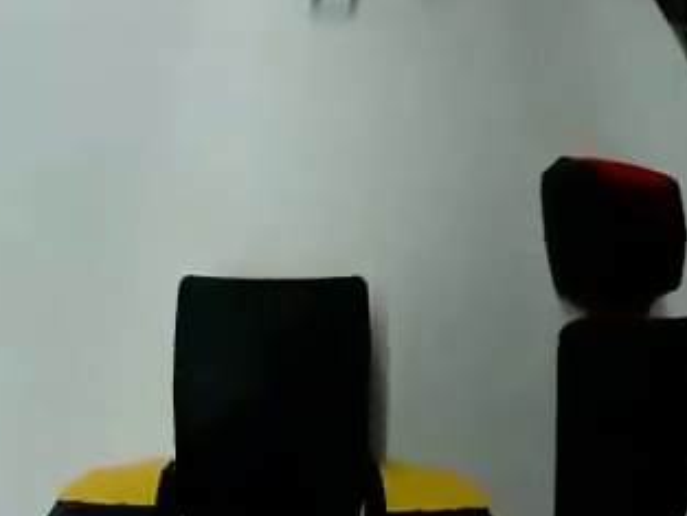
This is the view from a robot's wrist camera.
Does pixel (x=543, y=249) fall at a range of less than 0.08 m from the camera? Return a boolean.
false
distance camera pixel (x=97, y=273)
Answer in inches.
5.7 in
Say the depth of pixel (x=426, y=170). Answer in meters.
0.164 m
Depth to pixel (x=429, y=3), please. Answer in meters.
0.193 m
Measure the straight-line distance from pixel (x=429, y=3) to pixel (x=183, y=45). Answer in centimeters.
11.5 cm
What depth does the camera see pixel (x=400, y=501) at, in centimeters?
8.7 cm
